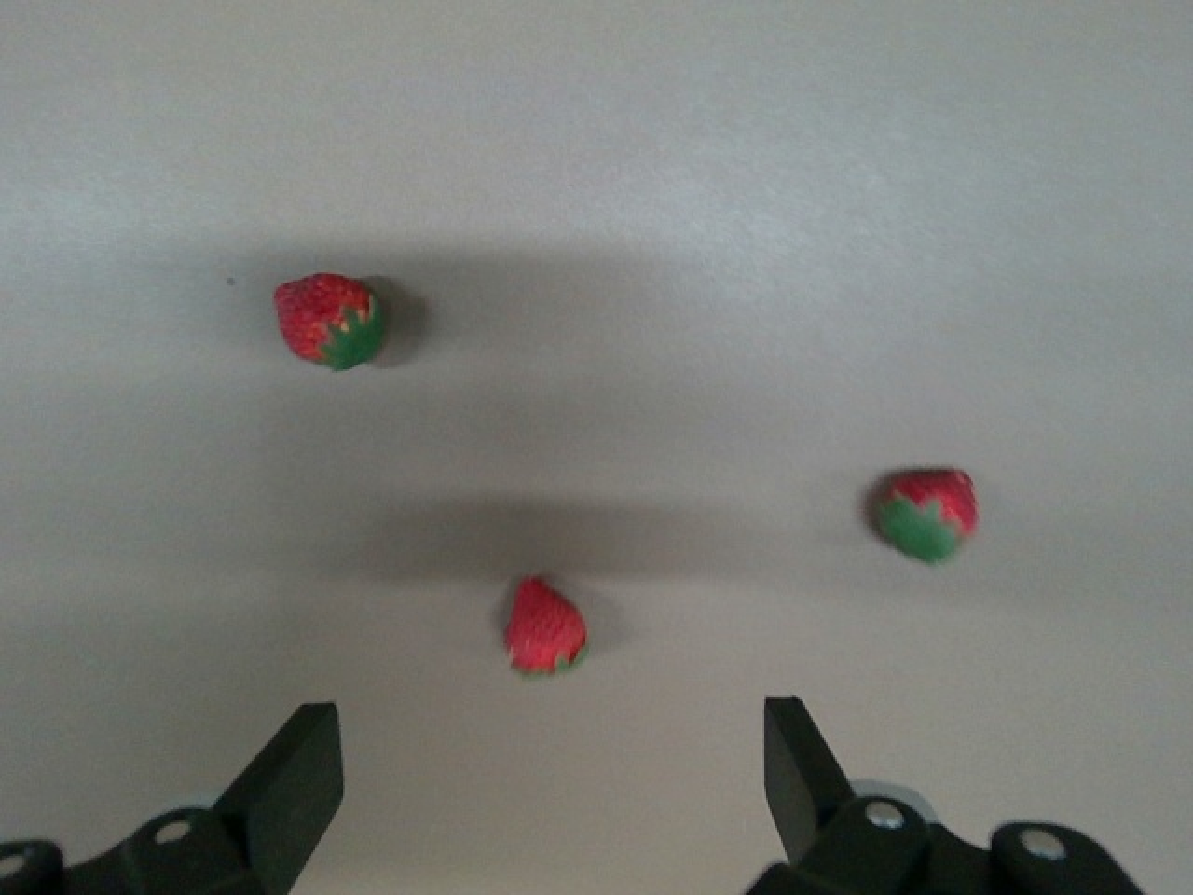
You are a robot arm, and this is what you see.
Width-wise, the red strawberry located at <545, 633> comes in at 2.8 centimeters.
